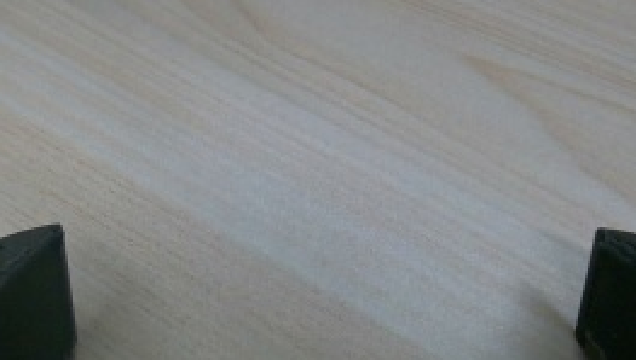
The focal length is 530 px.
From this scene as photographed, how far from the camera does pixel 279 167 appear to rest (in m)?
0.115

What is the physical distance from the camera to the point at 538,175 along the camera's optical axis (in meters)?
0.118

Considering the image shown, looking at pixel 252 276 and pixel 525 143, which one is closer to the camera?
pixel 252 276

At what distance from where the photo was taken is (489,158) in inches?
4.70

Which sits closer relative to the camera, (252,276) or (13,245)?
(13,245)

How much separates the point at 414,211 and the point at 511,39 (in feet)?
0.186

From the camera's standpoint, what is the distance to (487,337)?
10.0cm

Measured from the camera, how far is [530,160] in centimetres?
12.0

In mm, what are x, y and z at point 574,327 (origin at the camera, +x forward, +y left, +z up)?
(102, -48, -28)

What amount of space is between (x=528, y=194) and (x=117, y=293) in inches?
3.44

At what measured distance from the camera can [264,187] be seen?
112mm

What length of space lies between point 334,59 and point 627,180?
2.78 inches

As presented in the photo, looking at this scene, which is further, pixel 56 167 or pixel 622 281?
pixel 56 167

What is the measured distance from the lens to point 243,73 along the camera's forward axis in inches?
5.00

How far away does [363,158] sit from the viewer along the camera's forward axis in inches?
4.62

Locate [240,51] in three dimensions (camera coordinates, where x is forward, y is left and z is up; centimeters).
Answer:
(13.0, 1.9, 3.1)

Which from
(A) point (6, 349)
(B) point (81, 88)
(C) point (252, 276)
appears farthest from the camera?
(B) point (81, 88)

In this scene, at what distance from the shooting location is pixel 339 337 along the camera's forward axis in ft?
0.319

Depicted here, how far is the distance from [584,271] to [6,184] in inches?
4.77

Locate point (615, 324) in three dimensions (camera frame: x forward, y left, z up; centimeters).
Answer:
(8.0, -4.4, -2.1)

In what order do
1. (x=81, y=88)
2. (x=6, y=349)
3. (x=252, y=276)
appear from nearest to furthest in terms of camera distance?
1. (x=6, y=349)
2. (x=252, y=276)
3. (x=81, y=88)
